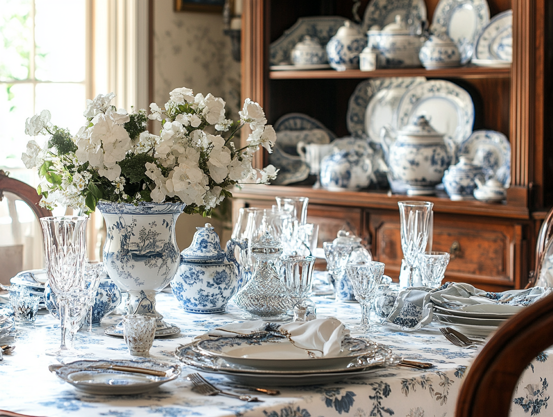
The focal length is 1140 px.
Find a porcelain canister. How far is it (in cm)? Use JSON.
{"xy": [206, 273], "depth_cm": 185.6}
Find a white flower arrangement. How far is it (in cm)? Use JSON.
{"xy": [147, 154], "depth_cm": 171.6}
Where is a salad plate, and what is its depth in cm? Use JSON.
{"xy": [282, 352], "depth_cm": 156.8}
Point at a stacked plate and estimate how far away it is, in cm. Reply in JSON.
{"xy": [283, 359], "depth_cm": 147.9}
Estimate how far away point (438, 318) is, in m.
1.77
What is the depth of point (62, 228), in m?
1.67
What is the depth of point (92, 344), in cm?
167.0
